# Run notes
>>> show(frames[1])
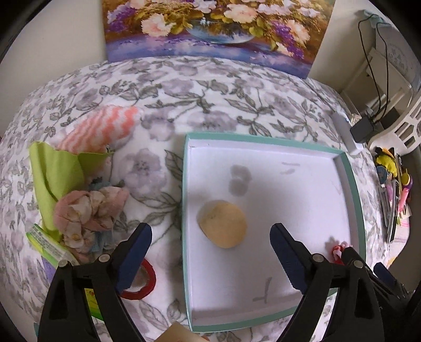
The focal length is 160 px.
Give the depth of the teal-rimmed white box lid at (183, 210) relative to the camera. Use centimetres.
15.5
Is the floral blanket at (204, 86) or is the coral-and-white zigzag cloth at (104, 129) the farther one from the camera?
floral blanket
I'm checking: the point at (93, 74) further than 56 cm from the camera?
no
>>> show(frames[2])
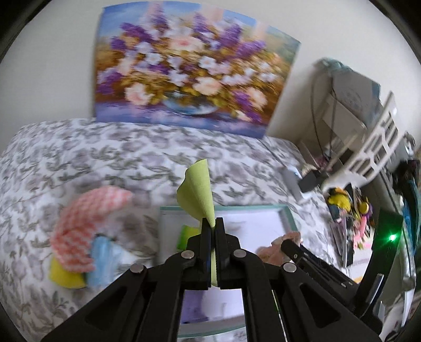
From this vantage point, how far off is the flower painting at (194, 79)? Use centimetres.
38.2
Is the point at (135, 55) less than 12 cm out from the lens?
no
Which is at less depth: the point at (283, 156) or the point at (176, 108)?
point at (176, 108)
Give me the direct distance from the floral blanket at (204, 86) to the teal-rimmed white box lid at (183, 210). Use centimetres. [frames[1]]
22.8
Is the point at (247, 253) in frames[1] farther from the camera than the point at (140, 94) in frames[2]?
no
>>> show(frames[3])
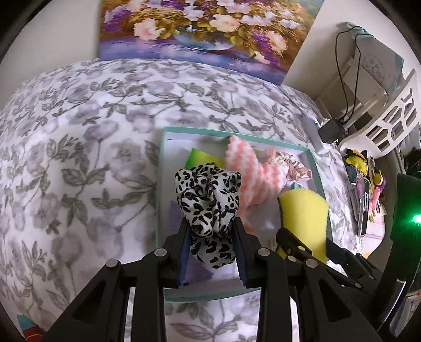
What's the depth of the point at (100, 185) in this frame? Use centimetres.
18.9
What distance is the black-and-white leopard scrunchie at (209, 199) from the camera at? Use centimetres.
12.3
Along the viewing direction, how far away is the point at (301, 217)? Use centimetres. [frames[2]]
38.0
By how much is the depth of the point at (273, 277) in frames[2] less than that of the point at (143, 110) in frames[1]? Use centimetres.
17.0
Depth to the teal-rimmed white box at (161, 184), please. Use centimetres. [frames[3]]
21.0
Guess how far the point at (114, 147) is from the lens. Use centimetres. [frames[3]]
21.6
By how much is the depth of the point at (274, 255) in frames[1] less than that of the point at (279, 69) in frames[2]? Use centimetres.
20.0
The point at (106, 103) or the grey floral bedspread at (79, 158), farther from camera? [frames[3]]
point at (106, 103)
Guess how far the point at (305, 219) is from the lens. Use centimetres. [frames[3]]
15.5
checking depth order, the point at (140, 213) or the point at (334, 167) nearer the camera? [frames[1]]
point at (140, 213)
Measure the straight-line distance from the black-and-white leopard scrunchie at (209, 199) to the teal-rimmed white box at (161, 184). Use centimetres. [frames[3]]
10.8
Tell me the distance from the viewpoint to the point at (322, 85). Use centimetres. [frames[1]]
37.8
